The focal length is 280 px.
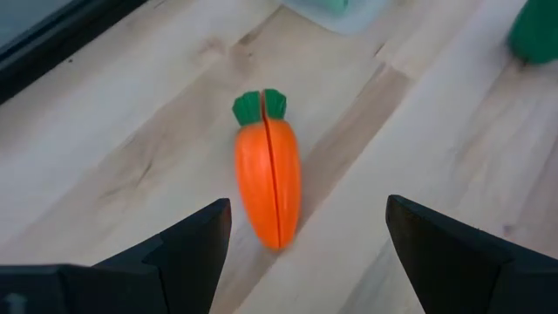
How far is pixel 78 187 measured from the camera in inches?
7.22

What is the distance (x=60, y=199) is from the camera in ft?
0.591

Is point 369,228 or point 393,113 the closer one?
point 369,228

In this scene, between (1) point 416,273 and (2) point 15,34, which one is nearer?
(1) point 416,273

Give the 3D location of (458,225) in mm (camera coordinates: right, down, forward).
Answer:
(49, 18, 78)

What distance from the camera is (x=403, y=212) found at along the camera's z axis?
3.65 inches

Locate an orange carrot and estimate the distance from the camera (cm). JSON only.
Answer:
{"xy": [268, 178], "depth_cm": 14.9}

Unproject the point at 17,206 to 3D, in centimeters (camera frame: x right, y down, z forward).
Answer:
(-16.9, 3.0, 17.9)

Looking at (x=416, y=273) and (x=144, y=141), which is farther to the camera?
(x=144, y=141)

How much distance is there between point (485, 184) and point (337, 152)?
0.315 feet

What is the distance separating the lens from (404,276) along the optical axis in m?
0.160

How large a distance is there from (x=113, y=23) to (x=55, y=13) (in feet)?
0.128

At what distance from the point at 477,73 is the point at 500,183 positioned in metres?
0.088

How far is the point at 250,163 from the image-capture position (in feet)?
0.498

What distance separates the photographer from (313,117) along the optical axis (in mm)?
201

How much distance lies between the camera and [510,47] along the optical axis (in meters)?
0.222

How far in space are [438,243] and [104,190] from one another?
0.190 metres

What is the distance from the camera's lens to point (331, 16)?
0.234 metres
